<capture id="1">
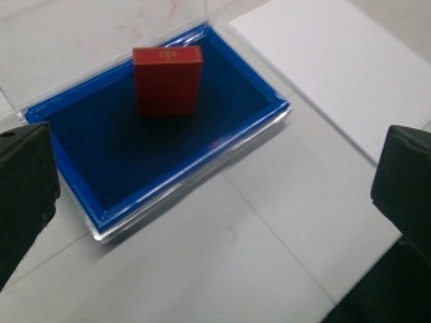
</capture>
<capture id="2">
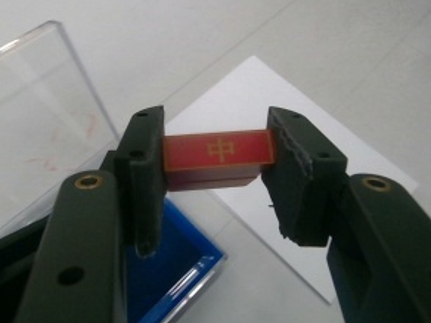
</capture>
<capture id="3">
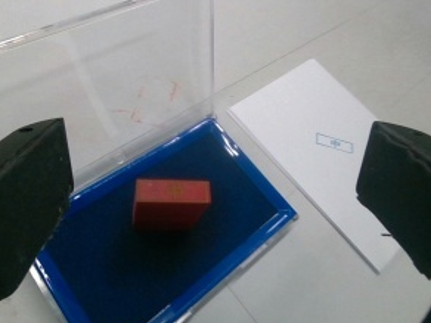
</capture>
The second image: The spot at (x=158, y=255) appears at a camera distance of seventeen centimetres.
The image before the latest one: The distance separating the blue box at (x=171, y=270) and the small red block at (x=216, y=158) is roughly nine centimetres.
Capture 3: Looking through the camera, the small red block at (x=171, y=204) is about fourteen centimetres away.
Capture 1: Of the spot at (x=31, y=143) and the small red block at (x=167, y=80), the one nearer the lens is the spot at (x=31, y=143).
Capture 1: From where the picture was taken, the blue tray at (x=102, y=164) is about seventeen centimetres away.
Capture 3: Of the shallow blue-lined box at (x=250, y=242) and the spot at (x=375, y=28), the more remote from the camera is the spot at (x=375, y=28).
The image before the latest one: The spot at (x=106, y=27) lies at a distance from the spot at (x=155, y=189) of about twenty-one centimetres.
